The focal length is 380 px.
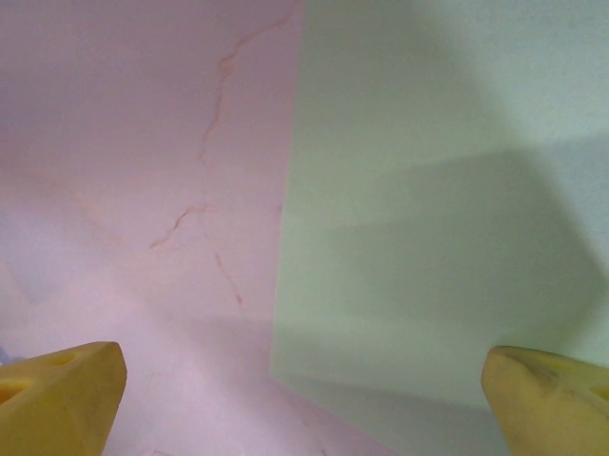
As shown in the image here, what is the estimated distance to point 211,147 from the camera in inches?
4.21

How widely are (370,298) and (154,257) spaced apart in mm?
91

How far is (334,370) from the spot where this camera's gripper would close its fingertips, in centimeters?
3.1

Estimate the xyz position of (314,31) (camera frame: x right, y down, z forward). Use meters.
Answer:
(0.002, -0.041, 0.078)

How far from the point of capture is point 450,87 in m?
0.07

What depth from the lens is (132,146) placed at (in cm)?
12.5

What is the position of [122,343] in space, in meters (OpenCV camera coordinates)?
(-0.099, 0.063, 0.204)

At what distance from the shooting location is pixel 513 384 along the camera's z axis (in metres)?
0.09

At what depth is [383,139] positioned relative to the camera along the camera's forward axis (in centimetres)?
8.0

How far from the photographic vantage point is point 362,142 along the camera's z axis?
8.3 centimetres

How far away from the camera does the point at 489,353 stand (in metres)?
0.09

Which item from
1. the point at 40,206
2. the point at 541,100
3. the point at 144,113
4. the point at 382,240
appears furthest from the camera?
the point at 40,206

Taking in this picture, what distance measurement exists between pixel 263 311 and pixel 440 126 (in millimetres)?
83

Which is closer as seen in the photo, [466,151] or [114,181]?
[466,151]

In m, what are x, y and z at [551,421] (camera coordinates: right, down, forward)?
(0.049, 0.038, 0.072)

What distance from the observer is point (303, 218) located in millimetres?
101

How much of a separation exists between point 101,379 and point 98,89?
0.09 metres

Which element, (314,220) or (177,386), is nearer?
(314,220)

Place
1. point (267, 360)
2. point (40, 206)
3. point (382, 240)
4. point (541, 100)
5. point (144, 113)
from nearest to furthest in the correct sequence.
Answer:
point (541, 100), point (382, 240), point (144, 113), point (267, 360), point (40, 206)

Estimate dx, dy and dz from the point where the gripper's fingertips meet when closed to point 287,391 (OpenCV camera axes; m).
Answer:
(-0.007, 0.028, 0.046)

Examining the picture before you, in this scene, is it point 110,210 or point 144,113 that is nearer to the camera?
point 144,113

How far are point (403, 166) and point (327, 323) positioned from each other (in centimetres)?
5.5

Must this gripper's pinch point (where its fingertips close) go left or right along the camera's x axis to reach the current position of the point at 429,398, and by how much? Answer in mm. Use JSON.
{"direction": "right", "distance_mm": 35}

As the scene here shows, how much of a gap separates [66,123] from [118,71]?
0.04 m

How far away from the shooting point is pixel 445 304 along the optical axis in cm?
9.0

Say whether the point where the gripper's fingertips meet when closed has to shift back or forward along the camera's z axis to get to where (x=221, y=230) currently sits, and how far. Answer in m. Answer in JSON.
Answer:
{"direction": "forward", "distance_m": 0.026}
